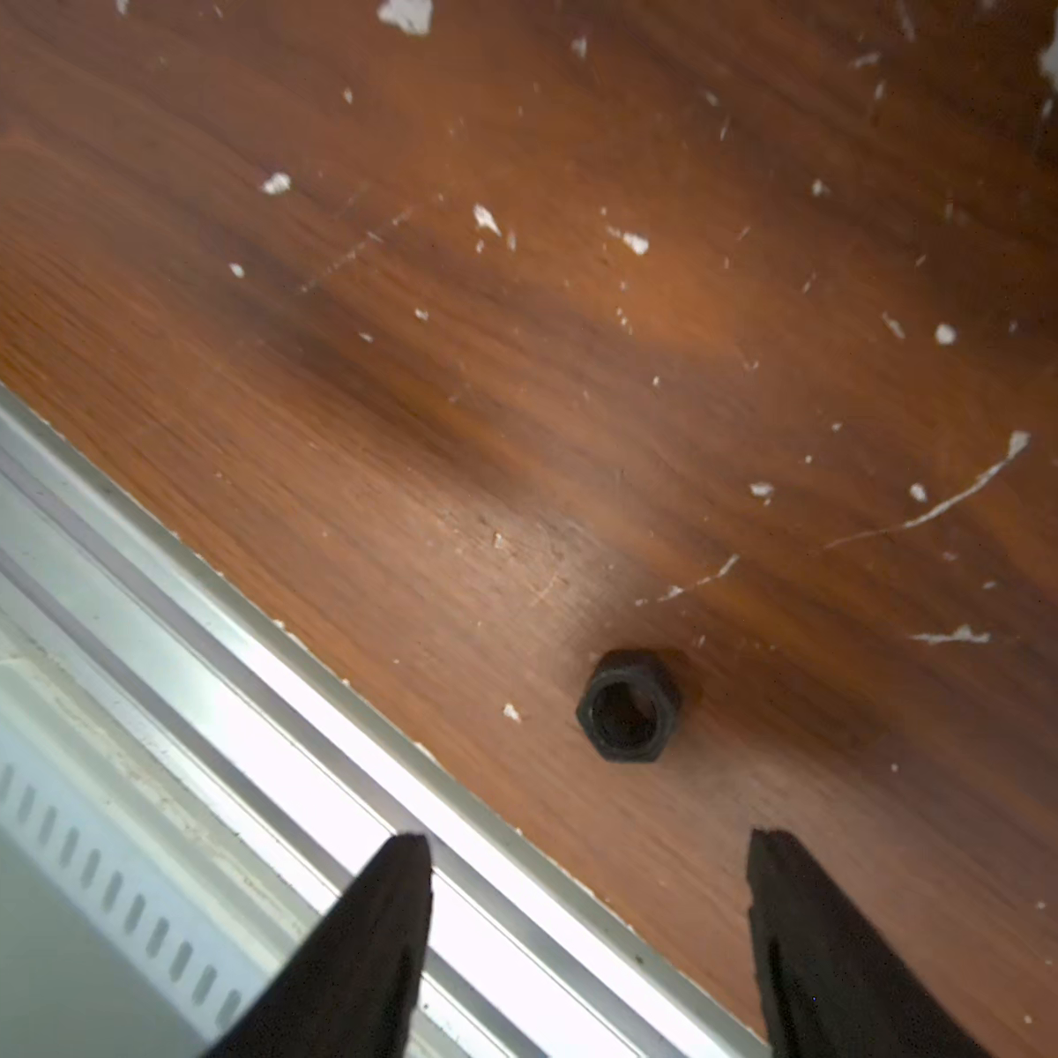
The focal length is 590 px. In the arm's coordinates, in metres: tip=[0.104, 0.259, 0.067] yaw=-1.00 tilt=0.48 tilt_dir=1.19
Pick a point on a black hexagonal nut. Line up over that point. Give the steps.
Black hexagonal nut: at (627, 707)
Going straight down, the gripper lands at: (641, 766)
Offset right in the picture ≈ -0.004 m
Offset up in the picture ≈ 0.010 m
Picture right, in the arm's axes = (cos(yaw), sin(yaw)) = (cos(-1.00), sin(-1.00)) = (0.540, -0.841)
Picture up, in the arm's axes = (-sin(yaw), cos(yaw)) = (0.841, 0.540)
Move = offset right × picture right + offset up × picture up = -0.004 × (0.540, -0.841) + 0.010 × (0.841, 0.540) = (0.006, 0.009) m
Target = tip + move = (0.104, 0.259) + (0.006, 0.009) = (0.110, 0.268) m
Distance to move = √(0.006² + 0.009²) = 0.011 m
Already lined up (within 0.02 m)? 0.011 < 0.02, so yes
